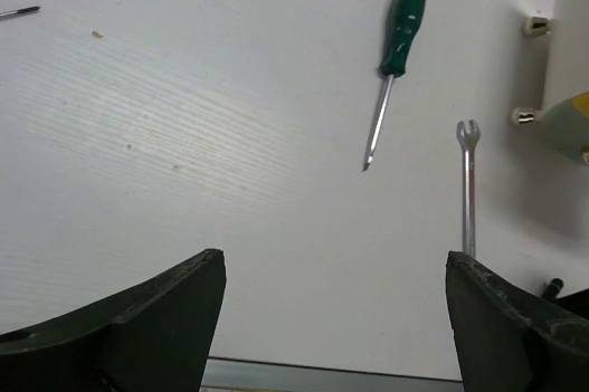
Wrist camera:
the screwdriver at column 408, row 7 lateral side relative to the gripper - right
forward gap from the jaw tips along the approach axis to the screwdriver at column 408, row 7 - 13 in
